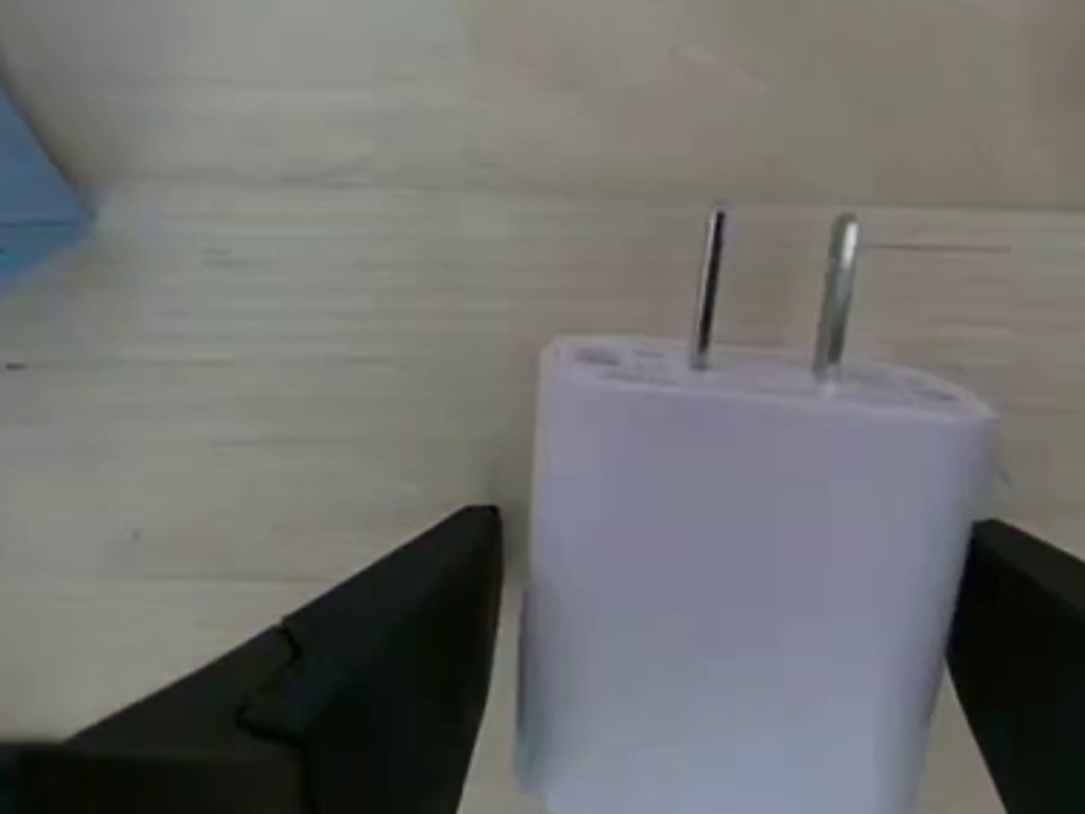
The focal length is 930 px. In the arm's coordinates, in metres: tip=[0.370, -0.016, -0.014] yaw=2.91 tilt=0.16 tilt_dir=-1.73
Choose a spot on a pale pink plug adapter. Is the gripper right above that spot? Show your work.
Pale pink plug adapter: pixel (749, 581)
Going straight down, the gripper lands at: (730, 545)
Gap right in the image ≈ 0.000 m
Gap up in the image ≈ 0.006 m (as if seen from straight overhead; perspective puts the point's pixel below the landing spot)
Image right, in the arm's axes = (cos(yaw), sin(yaw)) = (cos(2.91), sin(2.91)) = (-0.973, 0.230)
Image up, in the arm's axes = (-sin(yaw), cos(yaw)) = (-0.230, -0.973)
Move = gap right * image right + gap up * image up = 0.000 * (-0.973, 0.230) + 0.006 * (-0.230, -0.973) = (-0.001, -0.006) m
New position = tip + move = (0.370, -0.016) + (-0.001, -0.006) = (0.369, -0.022) m
Length of the move = sqrt((-0.001)^2 + (-0.006)^2) = 0.006 m
Lined up (within 0.02 m)? 0.006 < 0.02, so yes
